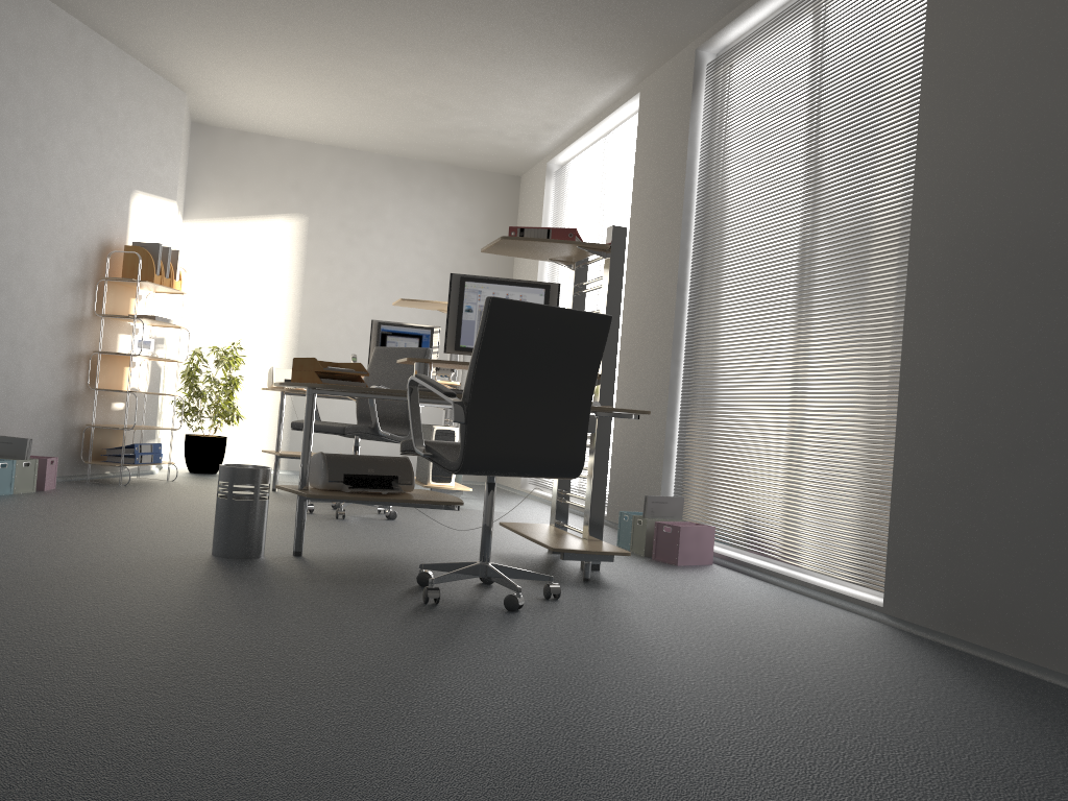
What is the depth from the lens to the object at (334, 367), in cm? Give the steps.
Opposite edges: (291, 369), (366, 369)
Physical size across the line of sight ≈ 33.1 cm
Size in pixels = 366 − 291 = 75 px
Focal length ≈ 920 px
Depth = focal length × physical size / size in pixels = 920 × 33.1 / 75 = 406.0 cm
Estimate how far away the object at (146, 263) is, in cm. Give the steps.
Opposite edges: (122, 267), (160, 267)
Physical size across the line of sight ≈ 26.8 cm
Size in pixels = 160 − 122 = 38 px
Depth = focal length × physical size / size in pixels = 920 × 26.8 / 38 = 648.8 cm
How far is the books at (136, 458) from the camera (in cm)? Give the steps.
Opposite edges: (105, 459), (161, 458)
Physical size across the line of sight ≈ 39.7 cm
Size in pixels = √((161 − 105)² + (459 − 458)²) = 56 px
Depth = focal length × physical size / size in pixels = 920 × 39.7 / 56 = 652.2 cm
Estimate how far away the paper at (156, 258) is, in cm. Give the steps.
Opposite edges: (132, 242), (160, 273)
Physical size across the line of sight ≈ 29.4 cm
Size in pixels = √((160 − 132)² + (273 − 242)²) = 42 px
Depth = focal length × physical size / size in pixels = 920 × 29.4 / 42 = 644.0 cm
